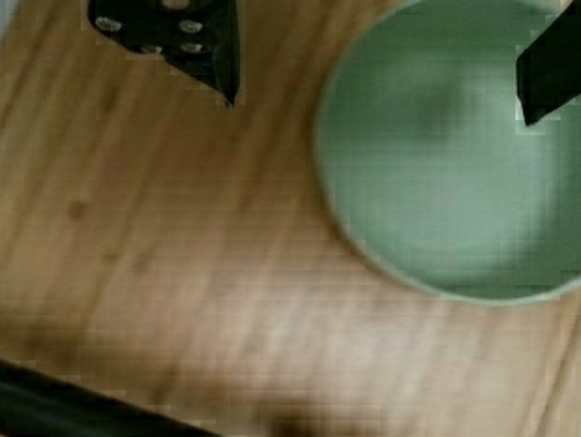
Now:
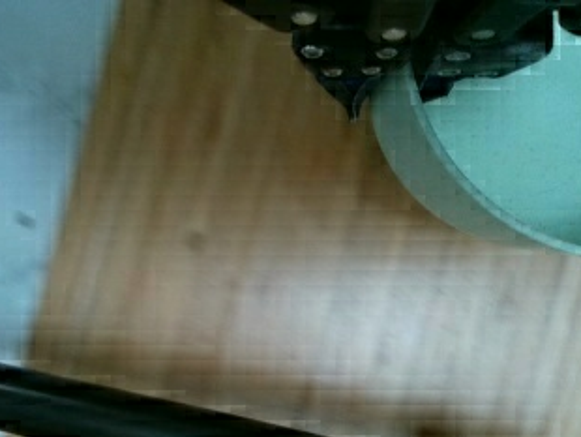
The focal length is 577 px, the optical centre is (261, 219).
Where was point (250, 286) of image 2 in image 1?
[127, 260]
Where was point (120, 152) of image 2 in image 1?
[15, 113]
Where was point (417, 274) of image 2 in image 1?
[294, 266]
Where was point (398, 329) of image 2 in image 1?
[269, 319]
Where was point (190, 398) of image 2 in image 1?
[51, 368]
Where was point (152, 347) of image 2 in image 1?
[20, 313]
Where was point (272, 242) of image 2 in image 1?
[155, 220]
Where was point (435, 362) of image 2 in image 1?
[302, 357]
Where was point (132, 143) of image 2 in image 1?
[27, 105]
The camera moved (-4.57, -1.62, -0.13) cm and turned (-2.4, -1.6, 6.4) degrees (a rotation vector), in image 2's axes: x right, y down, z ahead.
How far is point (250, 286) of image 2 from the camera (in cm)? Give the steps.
Match in image 1: (127, 260)
Lens distortion: small
With the camera's turn undone = (127, 260) rotated by (2.4, 1.6, -6.4) degrees = (148, 249)
Parallax in x = 148 - 250 = -102 px
Pixels from centre = 148 - 261 = -113 px
Depth = (focal length × move right - pixels from centre × move ahead) / parallax = (577 × (-4.57) - (-113) × (-0.13)) / (-102) = (-2636.89 - 14.69) / (-102) = -2651.58 / (-102) = 26.0 cm
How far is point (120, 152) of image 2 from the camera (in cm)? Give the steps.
Match in image 1: (15, 113)
Lens distortion: small
With the camera's turn undone = (15, 113) rotated by (2.4, 1.6, -6.4) degrees = (20, 116)
Parallax in x = 20 - 120 = -100 px
Pixels from centre = 20 - 261 = -241 px
Depth = (focal length × move right - pixels from centre × move ahead) / parallax = (577 × (-4.57) - (-241) × (-0.13)) / (-100) = (-2636.89 - 31.33) / (-100) = -2668.22 / (-100) = 26.7 cm
